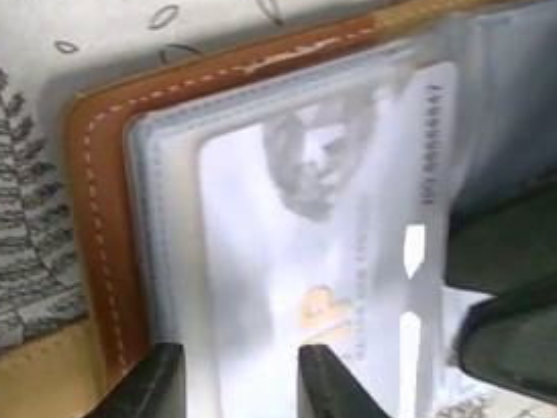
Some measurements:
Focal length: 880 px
| point <517, 325> distance from viewpoint (cm) | 15.2 |
| point <431, 376> distance from viewpoint (cm) | 19.4 |
| point <507, 176> distance from viewpoint (cm) | 17.9 |
